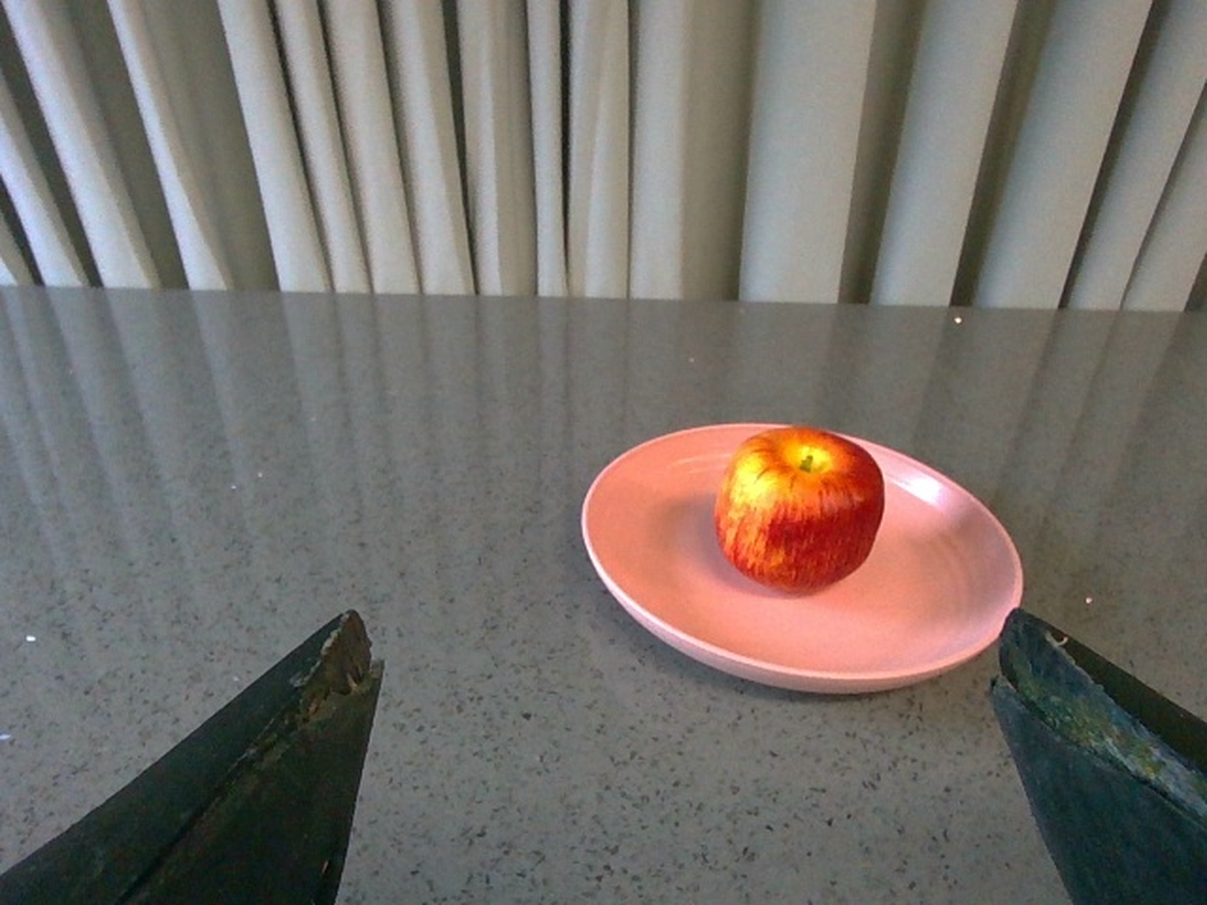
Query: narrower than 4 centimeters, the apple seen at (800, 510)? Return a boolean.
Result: False
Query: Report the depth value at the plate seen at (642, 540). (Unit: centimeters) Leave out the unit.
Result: 37.0
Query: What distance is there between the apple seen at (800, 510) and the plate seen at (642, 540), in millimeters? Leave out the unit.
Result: 92
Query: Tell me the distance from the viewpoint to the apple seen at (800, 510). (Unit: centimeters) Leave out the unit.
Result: 30.3
